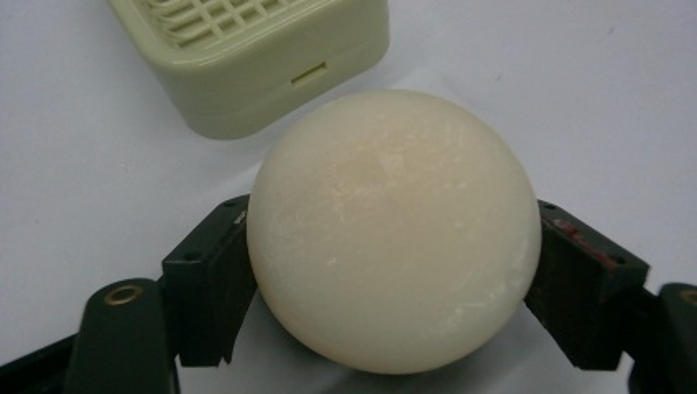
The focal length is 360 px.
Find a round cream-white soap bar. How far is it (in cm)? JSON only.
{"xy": [393, 224], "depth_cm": 6.9}
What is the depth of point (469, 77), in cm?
13.1
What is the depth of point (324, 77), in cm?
12.4
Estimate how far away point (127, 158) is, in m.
0.124
